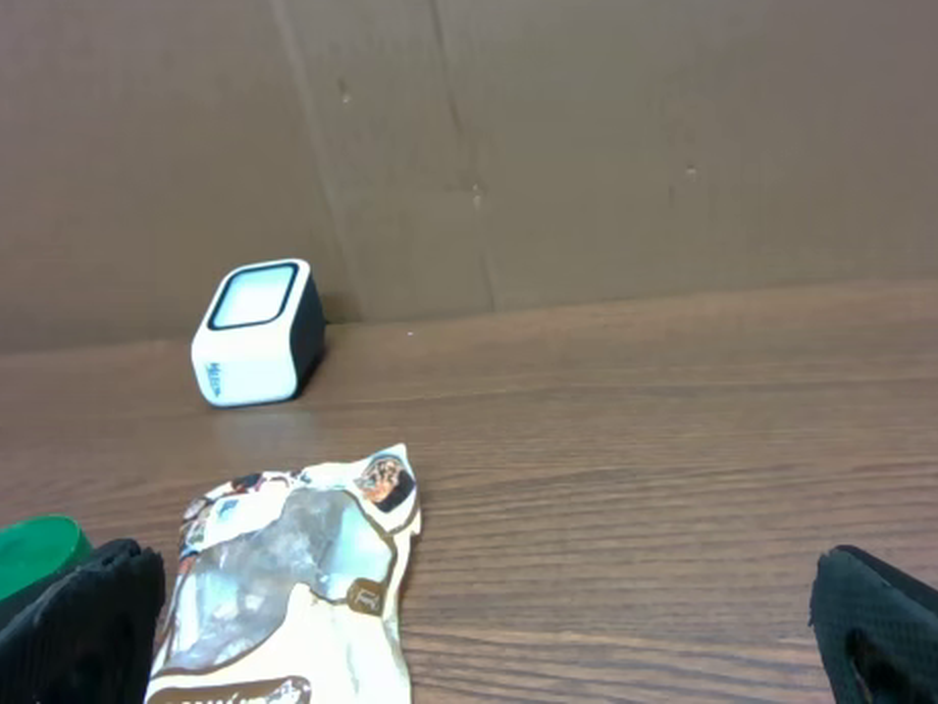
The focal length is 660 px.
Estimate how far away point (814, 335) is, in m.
0.505
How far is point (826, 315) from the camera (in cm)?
52.8
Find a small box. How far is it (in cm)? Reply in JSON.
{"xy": [257, 339], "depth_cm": 54.6}
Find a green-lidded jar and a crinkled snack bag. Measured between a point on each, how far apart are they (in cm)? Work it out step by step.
Green-lidded jar: at (37, 547), depth ~ 29.4 cm
Crinkled snack bag: at (276, 633), depth ~ 29.9 cm
Offset across the image ~ 11.3 cm
Depth offset = 29.9 - 29.4 = 0.5 cm
Total distance = sqrt(offset across the image**2 + depth offset**2) = sqrt(11.3**2 + 0.5**2) = 11.3 cm
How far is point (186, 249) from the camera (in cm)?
71.8
